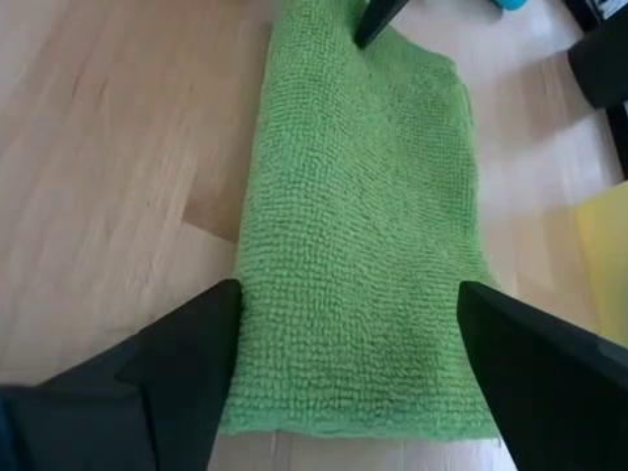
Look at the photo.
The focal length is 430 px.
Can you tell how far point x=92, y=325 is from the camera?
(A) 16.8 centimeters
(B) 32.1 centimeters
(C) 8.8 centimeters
C
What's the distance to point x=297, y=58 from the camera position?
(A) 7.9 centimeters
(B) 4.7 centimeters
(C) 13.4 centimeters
C
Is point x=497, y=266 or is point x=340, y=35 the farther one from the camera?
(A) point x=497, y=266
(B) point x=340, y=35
A
